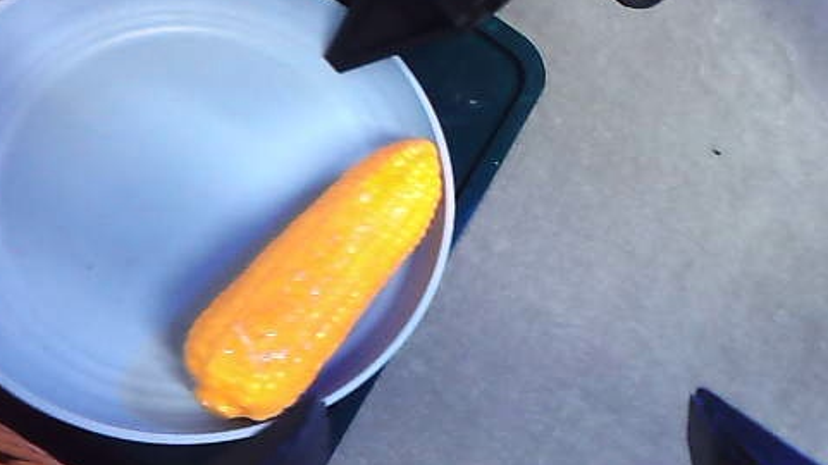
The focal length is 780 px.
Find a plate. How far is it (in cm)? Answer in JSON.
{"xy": [102, 138], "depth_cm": 32.5}
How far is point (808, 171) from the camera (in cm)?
44.8
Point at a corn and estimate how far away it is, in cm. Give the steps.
Location: (317, 279)
Endpoints: (201, 403), (440, 164)
Apparent span = √((440 - 201)² + (403 - 164)²) = 338 px
Actual span ≈ 13.1 cm
Distance = focal length · actual span / apparent span = 780 · 13.1 / 338 = 30.2 cm
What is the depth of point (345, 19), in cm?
34.1
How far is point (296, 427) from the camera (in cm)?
10.7
